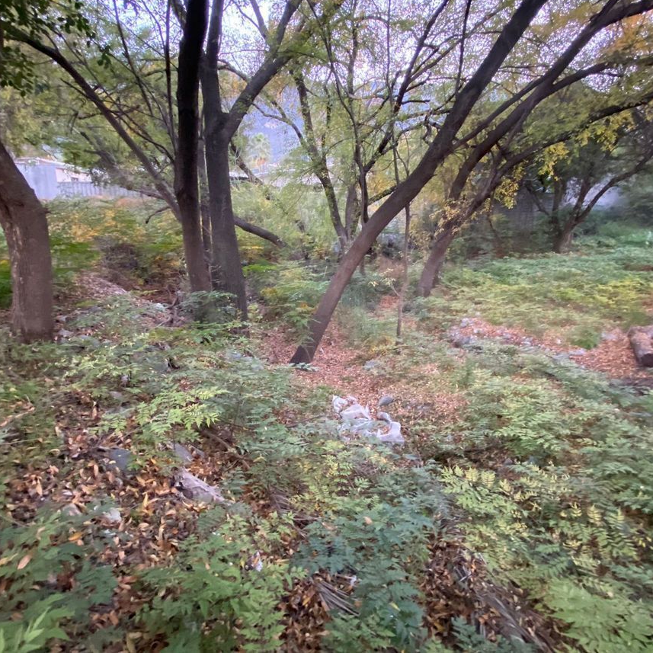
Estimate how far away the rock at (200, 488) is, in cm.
299.8
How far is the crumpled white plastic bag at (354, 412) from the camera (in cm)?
481.6
